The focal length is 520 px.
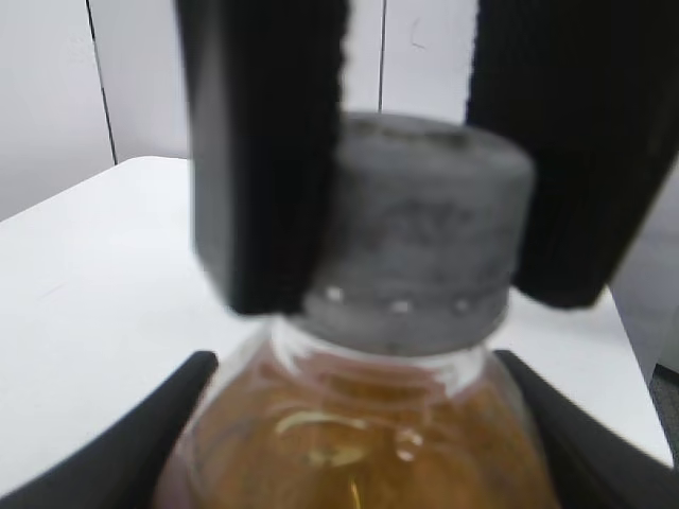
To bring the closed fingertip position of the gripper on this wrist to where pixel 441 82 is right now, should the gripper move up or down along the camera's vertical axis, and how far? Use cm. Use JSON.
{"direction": "up", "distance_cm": 17.5}

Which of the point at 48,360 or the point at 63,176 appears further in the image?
the point at 63,176

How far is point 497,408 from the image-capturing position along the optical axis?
0.351 ft

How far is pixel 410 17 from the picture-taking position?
0.450 metres

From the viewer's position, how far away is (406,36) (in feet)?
1.506

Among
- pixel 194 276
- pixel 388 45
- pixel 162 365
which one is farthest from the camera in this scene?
pixel 388 45

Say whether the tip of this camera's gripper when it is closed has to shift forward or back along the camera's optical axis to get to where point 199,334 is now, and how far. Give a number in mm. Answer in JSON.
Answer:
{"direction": "forward", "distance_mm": 188}

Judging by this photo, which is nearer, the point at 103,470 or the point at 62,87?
the point at 103,470

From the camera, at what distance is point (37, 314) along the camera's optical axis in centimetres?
32.3

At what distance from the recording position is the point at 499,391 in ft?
0.346

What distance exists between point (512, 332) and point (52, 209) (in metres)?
0.382

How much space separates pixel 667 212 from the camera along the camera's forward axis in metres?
0.475

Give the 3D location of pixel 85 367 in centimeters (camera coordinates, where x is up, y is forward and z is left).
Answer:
(-7.0, 28.3, 13.7)

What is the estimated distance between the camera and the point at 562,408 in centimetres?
9.1

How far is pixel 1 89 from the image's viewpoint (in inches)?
19.38

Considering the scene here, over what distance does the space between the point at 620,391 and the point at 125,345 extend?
10.65 inches

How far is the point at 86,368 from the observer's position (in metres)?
0.282

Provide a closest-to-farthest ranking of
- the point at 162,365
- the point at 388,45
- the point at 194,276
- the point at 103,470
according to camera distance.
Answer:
the point at 103,470 < the point at 162,365 < the point at 194,276 < the point at 388,45

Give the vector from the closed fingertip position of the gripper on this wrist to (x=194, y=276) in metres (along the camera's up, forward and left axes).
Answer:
(0.008, 0.244, 0.103)

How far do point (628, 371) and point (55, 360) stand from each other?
314 mm

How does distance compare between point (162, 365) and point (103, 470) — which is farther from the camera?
point (162, 365)

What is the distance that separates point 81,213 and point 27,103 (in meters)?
0.158

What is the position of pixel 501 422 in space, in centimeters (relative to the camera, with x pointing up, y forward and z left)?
(-3.7, 10.5, -3.2)

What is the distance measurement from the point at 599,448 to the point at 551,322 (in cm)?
26.4

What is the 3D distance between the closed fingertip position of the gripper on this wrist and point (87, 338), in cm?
23.7

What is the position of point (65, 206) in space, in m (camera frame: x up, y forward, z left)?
(0.027, 0.455, 0.237)

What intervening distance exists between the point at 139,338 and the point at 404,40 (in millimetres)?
329
